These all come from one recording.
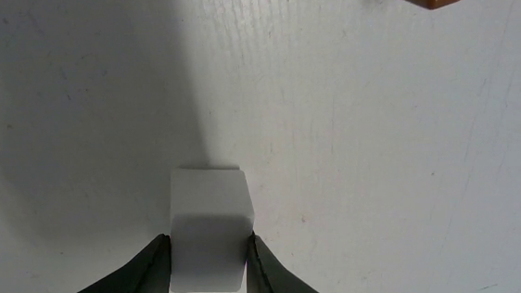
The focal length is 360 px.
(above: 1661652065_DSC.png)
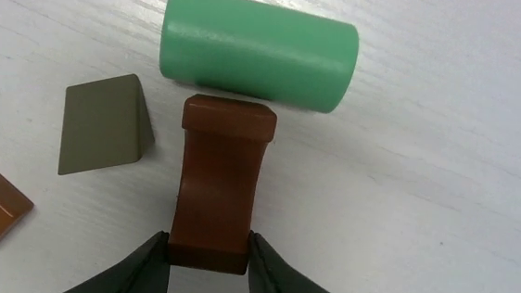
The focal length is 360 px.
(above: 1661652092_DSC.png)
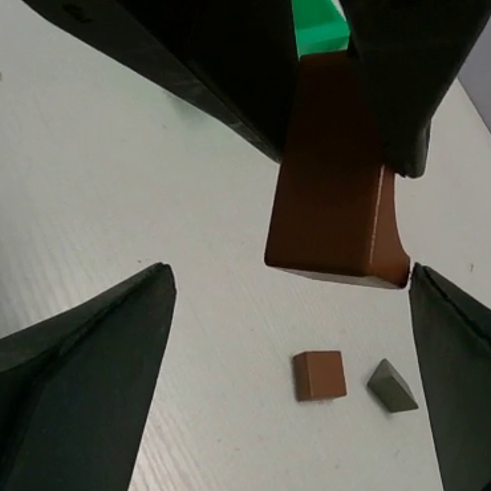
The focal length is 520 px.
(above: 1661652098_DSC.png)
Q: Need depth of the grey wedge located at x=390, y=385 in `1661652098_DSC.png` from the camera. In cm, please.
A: 35.9 centimetres
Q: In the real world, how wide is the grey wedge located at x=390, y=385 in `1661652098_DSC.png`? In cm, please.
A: 3.6 centimetres
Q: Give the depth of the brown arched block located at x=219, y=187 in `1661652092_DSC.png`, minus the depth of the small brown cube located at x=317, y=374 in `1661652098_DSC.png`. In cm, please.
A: -19.9 centimetres
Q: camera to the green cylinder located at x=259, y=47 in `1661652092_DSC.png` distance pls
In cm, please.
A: 10.8 centimetres
